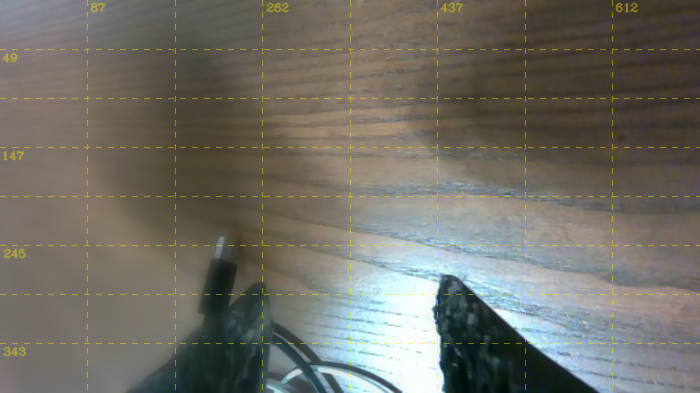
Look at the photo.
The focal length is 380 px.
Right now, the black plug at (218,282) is 11.3 centimetres from the gripper tips.
